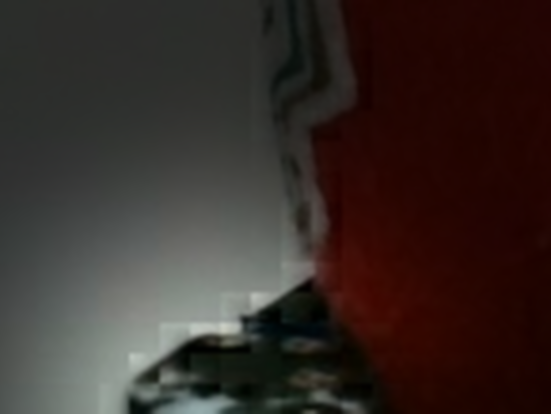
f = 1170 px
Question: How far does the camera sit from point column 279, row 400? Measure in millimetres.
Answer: 118

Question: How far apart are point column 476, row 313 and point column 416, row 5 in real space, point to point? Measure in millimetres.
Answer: 33

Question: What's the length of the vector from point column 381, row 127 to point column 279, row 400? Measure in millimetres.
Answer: 30

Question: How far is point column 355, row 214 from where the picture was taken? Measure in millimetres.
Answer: 125

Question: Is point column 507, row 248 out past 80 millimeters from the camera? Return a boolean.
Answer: true

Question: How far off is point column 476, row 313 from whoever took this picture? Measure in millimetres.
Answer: 122

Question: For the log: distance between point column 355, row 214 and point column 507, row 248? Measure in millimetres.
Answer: 16

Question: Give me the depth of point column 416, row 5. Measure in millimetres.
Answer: 120

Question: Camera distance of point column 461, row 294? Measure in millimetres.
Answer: 122

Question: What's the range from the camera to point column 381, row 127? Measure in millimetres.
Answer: 122

